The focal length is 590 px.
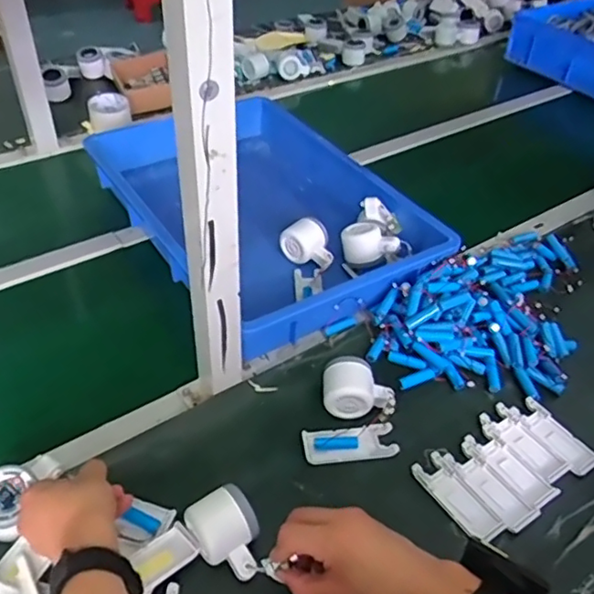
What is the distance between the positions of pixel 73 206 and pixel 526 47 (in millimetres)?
1223

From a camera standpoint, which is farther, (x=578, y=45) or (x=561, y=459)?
(x=578, y=45)

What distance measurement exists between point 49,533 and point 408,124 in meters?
1.576

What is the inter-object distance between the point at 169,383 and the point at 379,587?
38.7cm

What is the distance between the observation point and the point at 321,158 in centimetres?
109.1

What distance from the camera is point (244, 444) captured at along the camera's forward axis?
2.174ft

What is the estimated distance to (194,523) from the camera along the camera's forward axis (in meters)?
0.554

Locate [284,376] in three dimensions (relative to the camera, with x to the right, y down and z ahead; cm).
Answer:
(-1.6, 10.1, 74.5)

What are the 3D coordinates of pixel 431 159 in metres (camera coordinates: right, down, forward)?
(0.400, -0.408, 1.739)

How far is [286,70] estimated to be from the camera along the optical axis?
4.975ft

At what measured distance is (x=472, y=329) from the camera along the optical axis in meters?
0.809

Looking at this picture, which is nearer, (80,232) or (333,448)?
(333,448)

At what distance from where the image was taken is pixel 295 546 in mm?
489

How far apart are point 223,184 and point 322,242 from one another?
0.393 metres

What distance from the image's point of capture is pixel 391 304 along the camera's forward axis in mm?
813

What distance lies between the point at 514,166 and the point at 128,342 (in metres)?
1.196

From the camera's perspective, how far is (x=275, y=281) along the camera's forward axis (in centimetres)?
89.5

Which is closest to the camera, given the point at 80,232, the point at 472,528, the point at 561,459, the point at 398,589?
the point at 398,589

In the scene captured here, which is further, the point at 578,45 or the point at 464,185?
the point at 464,185

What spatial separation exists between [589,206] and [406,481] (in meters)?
0.724

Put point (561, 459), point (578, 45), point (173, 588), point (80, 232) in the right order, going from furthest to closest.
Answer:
point (578, 45), point (80, 232), point (561, 459), point (173, 588)

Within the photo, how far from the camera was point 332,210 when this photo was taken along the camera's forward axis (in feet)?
3.393

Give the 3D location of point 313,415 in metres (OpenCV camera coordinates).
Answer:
(0.020, 0.141, 0.700)
